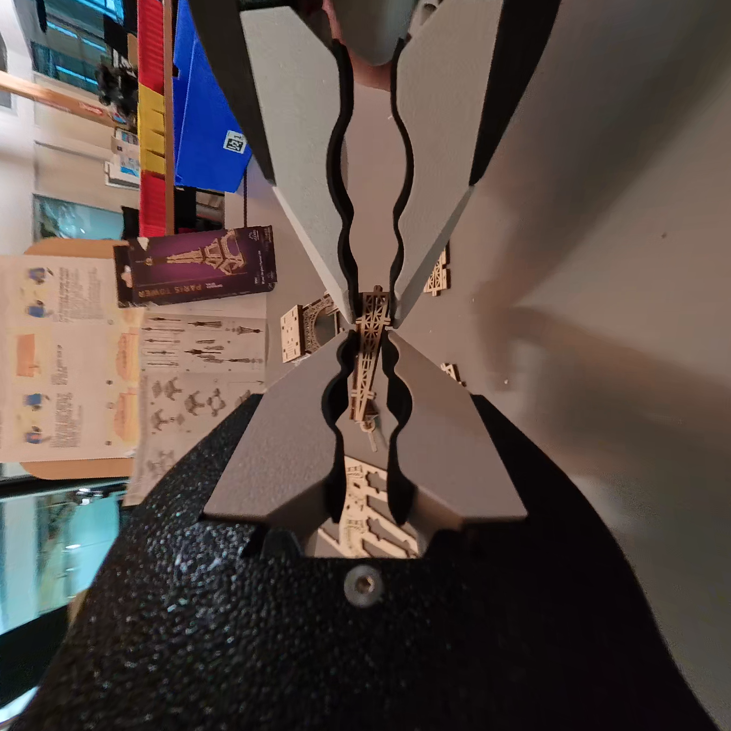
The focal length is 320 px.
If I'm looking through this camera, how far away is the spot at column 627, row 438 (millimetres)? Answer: Approximately 123 millimetres.
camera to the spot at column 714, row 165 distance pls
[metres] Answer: Somewhere near 0.104 metres.
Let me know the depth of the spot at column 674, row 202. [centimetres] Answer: 11.2 centimetres from the camera.
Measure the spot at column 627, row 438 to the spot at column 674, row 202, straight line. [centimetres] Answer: Just about 8.7 centimetres.
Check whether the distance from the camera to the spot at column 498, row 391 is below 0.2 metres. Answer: Yes
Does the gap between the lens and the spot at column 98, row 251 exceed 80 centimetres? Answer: No
